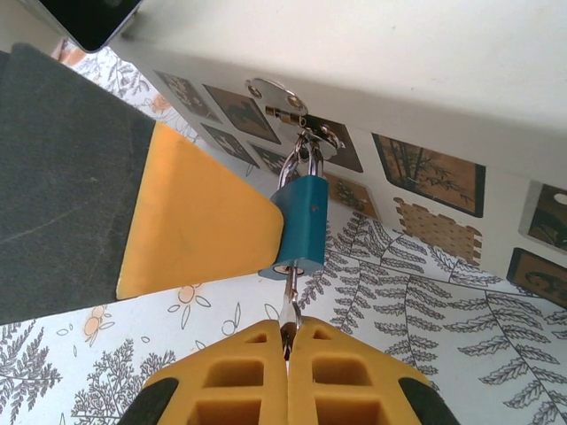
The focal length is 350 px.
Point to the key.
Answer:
[288,305]

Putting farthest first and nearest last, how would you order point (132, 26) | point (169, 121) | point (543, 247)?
point (169, 121) → point (132, 26) → point (543, 247)

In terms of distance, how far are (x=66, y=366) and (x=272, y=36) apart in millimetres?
189

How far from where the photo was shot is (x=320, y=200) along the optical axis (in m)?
0.091

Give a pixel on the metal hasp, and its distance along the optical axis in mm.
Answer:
(285, 109), 99 mm

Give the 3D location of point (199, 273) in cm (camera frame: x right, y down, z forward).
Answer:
(-1.8, 1.3, 7.3)

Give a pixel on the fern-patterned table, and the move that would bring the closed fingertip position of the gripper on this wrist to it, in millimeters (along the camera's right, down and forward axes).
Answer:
[425, 337], offset (47, 9, 24)

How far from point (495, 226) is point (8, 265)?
109 mm

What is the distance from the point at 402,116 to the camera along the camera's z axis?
7.3cm

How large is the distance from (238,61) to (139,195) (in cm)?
4.9

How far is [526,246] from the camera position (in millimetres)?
89

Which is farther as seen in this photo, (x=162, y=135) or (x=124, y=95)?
(x=124, y=95)

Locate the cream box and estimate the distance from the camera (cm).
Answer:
(500,196), 7.9 cm

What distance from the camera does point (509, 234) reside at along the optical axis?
90mm

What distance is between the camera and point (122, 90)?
30.8 centimetres

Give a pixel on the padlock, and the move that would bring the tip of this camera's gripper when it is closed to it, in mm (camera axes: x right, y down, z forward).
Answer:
(301, 221), offset (4, -32, -6)

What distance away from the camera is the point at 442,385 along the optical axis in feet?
0.359

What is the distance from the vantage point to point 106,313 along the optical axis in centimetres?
18.5

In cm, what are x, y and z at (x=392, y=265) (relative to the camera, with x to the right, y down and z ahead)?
(4.2, 2.1, 13.5)

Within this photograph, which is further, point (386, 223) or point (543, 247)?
point (386, 223)

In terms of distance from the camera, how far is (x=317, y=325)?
0.286 feet
